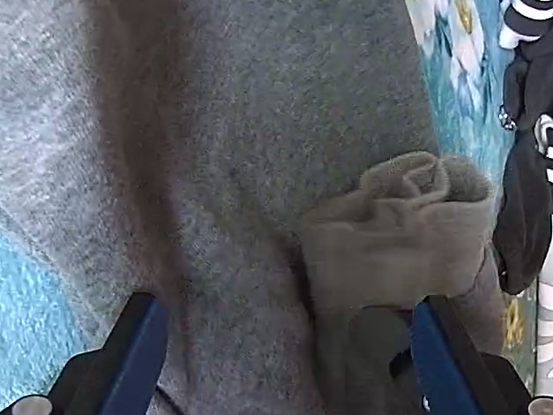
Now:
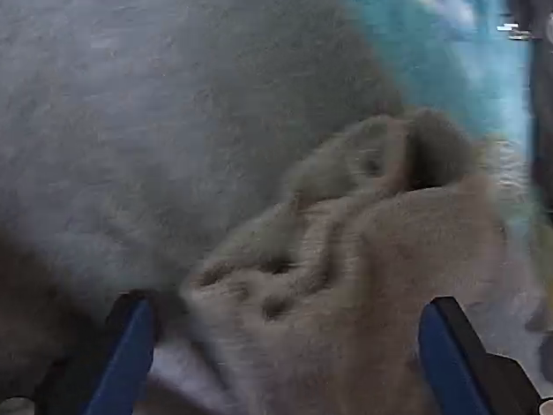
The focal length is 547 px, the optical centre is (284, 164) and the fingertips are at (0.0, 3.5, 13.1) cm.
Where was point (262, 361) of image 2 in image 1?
[347, 287]
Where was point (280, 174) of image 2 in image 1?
[359, 174]
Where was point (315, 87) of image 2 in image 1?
[389, 121]
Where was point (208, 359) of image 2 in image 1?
[304, 281]
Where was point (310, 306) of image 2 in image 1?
[381, 258]
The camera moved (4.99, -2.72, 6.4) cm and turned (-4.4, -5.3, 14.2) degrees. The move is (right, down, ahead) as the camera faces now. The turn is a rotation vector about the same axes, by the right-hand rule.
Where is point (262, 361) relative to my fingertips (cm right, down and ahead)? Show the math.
In image 1: (347, 287)
Lens distortion: small
Corrected for the turn = (347, 287) rotated by (4.4, 5.3, -14.2) degrees = (421, 220)
Parallax in x = 421 − 262 = 159 px
Pixels from centre = 421 − 284 = 137 px
Depth = (focal length × move right − pixels from centre × move ahead) / parallax = (547 × 4.99 − 137 × 6.4) / 159 = (2729.53 − 876.8) / 159 = 1852.73 / 159 = 11.7 cm
Right of the camera ≈ -0.5 cm
Down from the camera ≈ 4.4 cm
From the fingertips = (right, down, depth) − fingertips = (-0.5, 4.4, 11.7) − (0.0, 3.5, 13.1) = (-0.5, 0.9, -1.4) cm
Between the fingers? yes
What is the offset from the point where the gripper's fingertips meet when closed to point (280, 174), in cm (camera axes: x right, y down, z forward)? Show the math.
In image 1: (359, 174)
Lens distortion: small
Corrected for the turn = (359, 174) rotated by (4.4, 5.3, -14.2) degrees = (406, 107)
Parallax in x = 406 − 280 = 126 px
Pixels from centre = 406 − 284 = 122 px
Depth = (focal length × move right − pixels from centre × move ahead) / parallax = (547 × 4.99 − 122 × 6.4) / 126 = (2729.53 − 780.8) / 126 = 1948.73 / 126 = 15.5 cm
Right of the camera = (x − centre x) × depth / focal length = (280 − 284) × 15.5 / 547 = -0.1 cm
Down from the camera = (y − centre y) × depth / focal length = (174 − 164) × 15.5 / 547 = 0.3 cm
From the fingertips = (right, down, depth) − fingertips = (-0.1, 0.3, 15.5) − (0.0, 3.5, 13.1) = (-0.1, -3.2, 2.4) cm
Between the fingers? no
